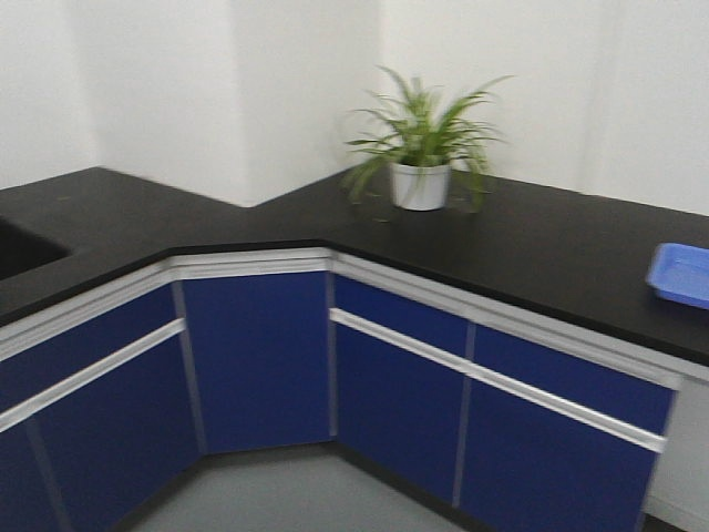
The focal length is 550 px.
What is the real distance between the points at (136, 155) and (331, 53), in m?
0.708
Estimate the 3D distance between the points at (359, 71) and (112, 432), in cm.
128.6
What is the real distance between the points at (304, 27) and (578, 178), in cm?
92.5
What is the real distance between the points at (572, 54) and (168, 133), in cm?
119.4
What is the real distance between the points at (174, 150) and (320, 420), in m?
0.921
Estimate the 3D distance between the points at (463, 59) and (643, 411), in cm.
118.4
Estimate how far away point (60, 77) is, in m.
1.690
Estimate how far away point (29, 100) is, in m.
1.629
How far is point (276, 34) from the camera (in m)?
1.447
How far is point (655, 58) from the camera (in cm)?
142.0
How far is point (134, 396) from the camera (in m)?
1.357
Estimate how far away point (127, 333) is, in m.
1.297
